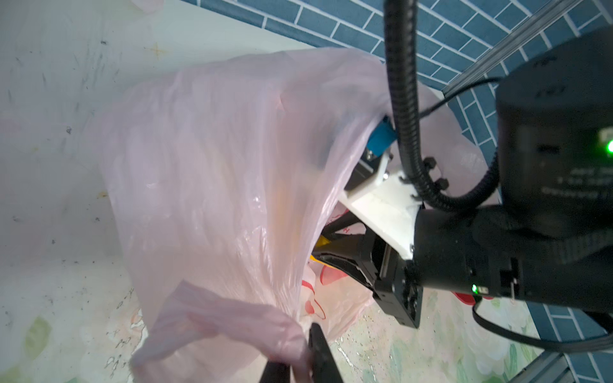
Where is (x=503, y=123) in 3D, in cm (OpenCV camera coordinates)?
(8.4, -3.3, 8.8)

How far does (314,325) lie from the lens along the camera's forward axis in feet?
0.301

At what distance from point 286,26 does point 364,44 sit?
20.5 cm

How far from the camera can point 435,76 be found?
26.80 inches

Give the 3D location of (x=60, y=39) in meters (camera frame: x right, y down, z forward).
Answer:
(-0.304, -0.206, 0.276)

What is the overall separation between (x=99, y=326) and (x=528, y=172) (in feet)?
1.104

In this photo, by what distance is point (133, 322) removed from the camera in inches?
8.77

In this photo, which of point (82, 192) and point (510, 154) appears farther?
point (82, 192)

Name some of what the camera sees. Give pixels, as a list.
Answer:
- plastic bag (216,166)

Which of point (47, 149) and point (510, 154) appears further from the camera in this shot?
point (47, 149)

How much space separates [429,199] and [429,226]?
2.8 cm

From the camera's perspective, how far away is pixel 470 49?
0.608 metres

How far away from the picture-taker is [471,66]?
2.197 feet

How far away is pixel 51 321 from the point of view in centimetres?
19.9

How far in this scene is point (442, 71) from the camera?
0.667m

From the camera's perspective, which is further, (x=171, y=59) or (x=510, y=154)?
(x=171, y=59)

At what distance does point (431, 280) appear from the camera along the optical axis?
14.6 centimetres

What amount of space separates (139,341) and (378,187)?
269 mm
